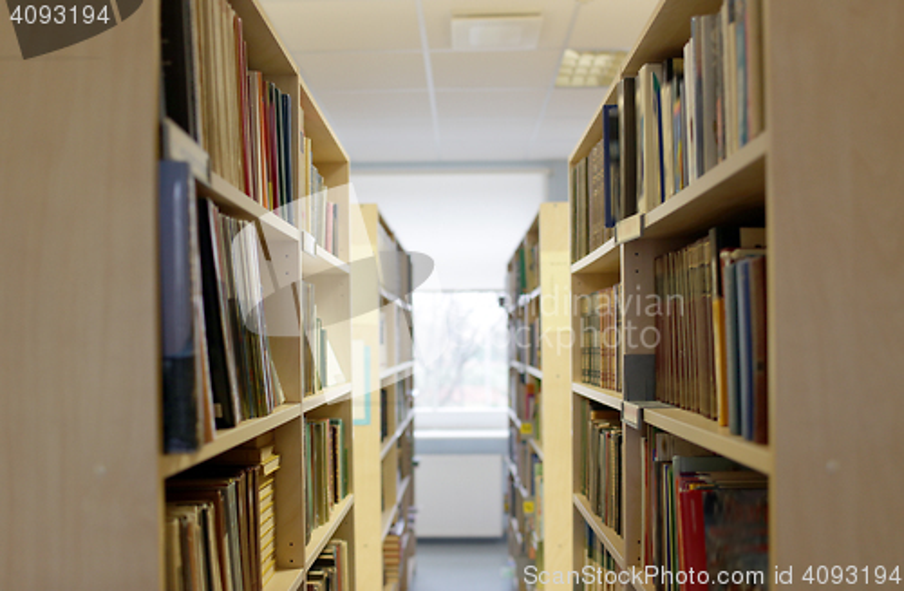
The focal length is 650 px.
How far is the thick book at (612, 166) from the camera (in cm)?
151.4
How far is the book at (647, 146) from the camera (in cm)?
130.2
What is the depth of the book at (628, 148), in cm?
140.2
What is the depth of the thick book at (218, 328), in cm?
95.7
